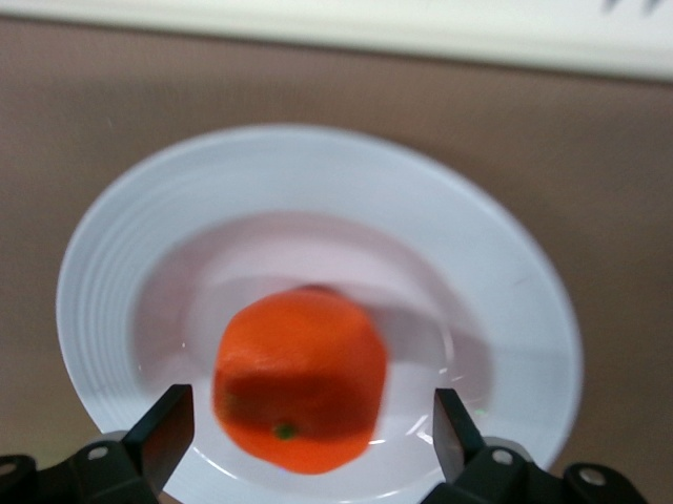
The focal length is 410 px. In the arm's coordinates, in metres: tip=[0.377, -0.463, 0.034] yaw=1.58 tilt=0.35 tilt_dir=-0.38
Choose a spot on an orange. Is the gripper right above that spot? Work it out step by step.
Orange: at (298, 380)
Spot straight below the gripper: (314, 410)
Gap right in the image ≈ -0.001 m
Gap up in the image ≈ 0.028 m
Image right, in the arm's axes = (cos(yaw), sin(yaw)) = (cos(1.58), sin(1.58)) = (-0.009, 1.000)
Image up, in the arm's axes = (-sin(yaw), cos(yaw)) = (-1.000, -0.009)
Move = gap right × image right + gap up × image up = -0.001 × (-0.009, 1.000) + 0.028 × (-1.000, -0.009) = (-0.028, -0.001) m
Goal = tip + move = (0.377, -0.463) + (-0.028, -0.001) = (0.349, -0.464) m
Distance to move = √((-0.028)² + (-0.001)²) = 0.028 m
Lined up (within 0.02 m)? 0.028 ≥ 0.02, so no
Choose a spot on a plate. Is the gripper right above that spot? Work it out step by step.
Plate: at (232, 217)
Spot straight below the gripper: (314, 410)
Gap right in the image ≈ -0.029 m
Gap up in the image ≈ 0.076 m
Image right, in the arm's axes = (cos(yaw), sin(yaw)) = (cos(1.58), sin(1.58)) = (-0.009, 1.000)
Image up, in the arm's axes = (-sin(yaw), cos(yaw)) = (-1.000, -0.009)
Move = gap right × image right + gap up × image up = -0.029 × (-0.009, 1.000) + 0.076 × (-1.000, -0.009) = (-0.076, -0.030) m
Goal = tip + move = (0.377, -0.463) + (-0.076, -0.030) = (0.301, -0.493) m
Distance to move = √((-0.076)² + (-0.030)²) = 0.082 m
Lined up (within 0.02 m)? 0.082 ≥ 0.02, so no
